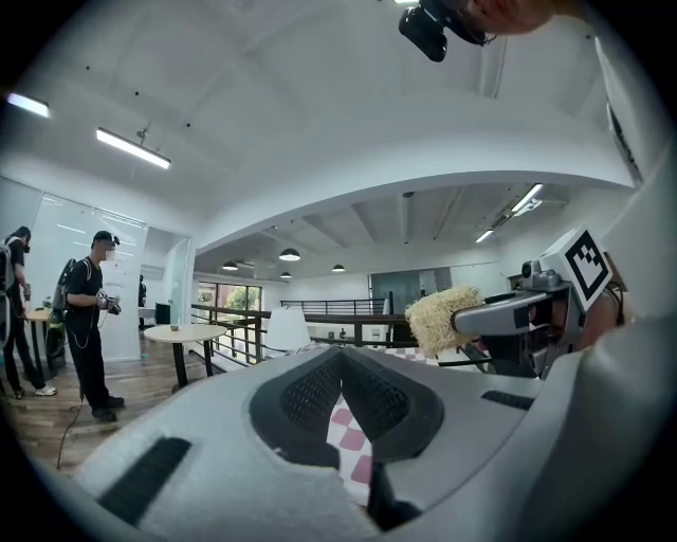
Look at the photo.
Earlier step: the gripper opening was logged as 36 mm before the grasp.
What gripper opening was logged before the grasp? The gripper opening was logged as 36 mm.
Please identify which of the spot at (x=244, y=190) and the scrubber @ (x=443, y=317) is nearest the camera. scrubber @ (x=443, y=317)
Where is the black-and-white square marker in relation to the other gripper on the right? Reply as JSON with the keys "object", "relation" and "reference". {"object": "black-and-white square marker", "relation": "on", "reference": "gripper on the right"}
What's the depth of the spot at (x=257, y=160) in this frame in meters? 2.28
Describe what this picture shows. A wide-angle gripper camera looks out over a bright room with white ceilings and dark railings, where another gripper on the right holds a shaggy, straw-coloured object and people in dark clothes stand on the left.
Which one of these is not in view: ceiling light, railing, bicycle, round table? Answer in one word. Bicycle
